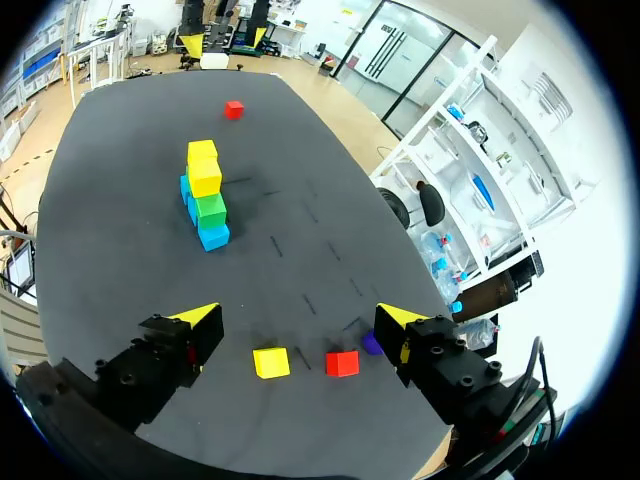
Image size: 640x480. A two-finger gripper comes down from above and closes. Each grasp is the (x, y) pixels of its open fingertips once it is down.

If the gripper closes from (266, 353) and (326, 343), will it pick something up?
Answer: No

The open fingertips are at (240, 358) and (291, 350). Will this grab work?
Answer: Yes

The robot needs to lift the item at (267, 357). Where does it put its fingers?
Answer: [[245, 364], [289, 357]]

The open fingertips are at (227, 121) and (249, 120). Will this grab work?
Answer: No

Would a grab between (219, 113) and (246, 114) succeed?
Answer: Yes

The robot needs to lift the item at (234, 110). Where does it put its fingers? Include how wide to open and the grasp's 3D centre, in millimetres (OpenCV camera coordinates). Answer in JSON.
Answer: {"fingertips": [[221, 111], [243, 113]], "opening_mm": 51, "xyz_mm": [-159, -261, 384]}

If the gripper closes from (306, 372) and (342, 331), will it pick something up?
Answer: No

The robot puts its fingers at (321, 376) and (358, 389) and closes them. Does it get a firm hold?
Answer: No

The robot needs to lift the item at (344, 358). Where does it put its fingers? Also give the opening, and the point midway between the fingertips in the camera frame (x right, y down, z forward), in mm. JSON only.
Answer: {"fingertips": [[320, 384], [353, 343]], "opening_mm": 74, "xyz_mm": [40, 166, 230]}

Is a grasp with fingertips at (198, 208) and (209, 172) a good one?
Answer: No

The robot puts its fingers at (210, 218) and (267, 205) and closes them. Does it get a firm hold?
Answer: No

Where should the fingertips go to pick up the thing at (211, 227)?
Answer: [[181, 194], [226, 184]]

